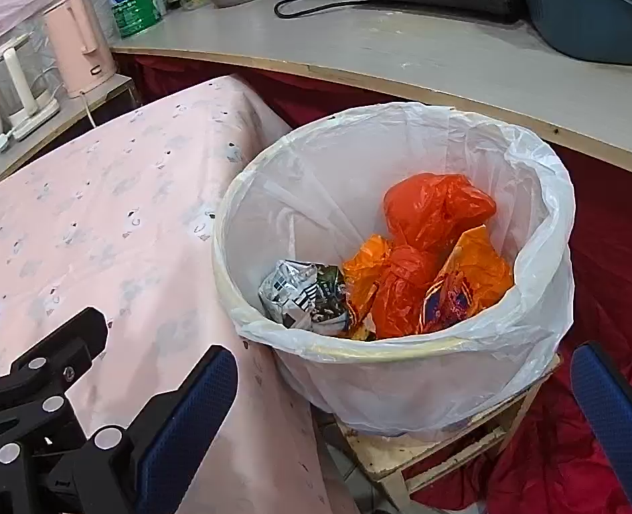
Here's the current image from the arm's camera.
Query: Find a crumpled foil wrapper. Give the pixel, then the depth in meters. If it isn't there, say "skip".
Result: x=302, y=293, 0.31 m
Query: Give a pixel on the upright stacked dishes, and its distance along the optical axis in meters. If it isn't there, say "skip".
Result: skip
